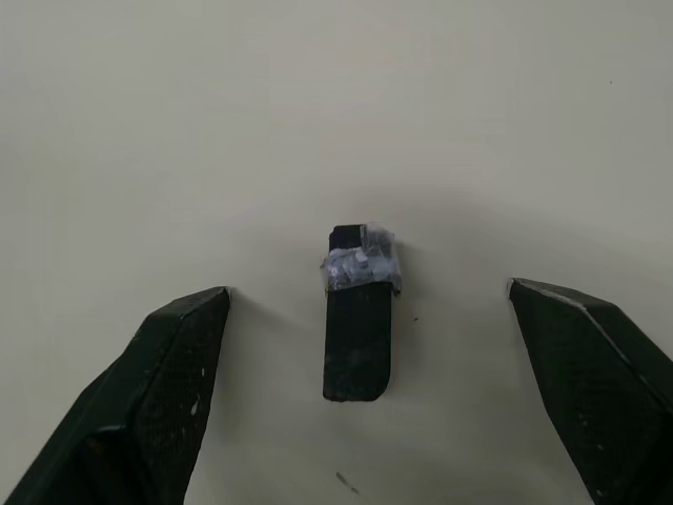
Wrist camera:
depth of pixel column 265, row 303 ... 11.1 centimetres
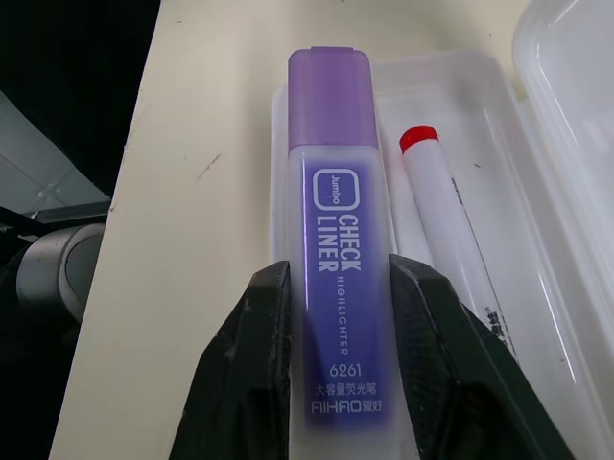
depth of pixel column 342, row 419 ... 8.4 centimetres
